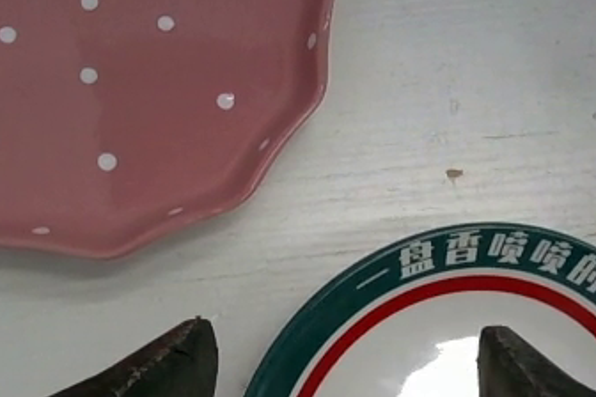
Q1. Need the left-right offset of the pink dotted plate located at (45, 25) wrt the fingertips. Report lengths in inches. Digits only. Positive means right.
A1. -4.6

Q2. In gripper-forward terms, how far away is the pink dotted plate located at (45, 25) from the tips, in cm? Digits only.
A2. 15.1

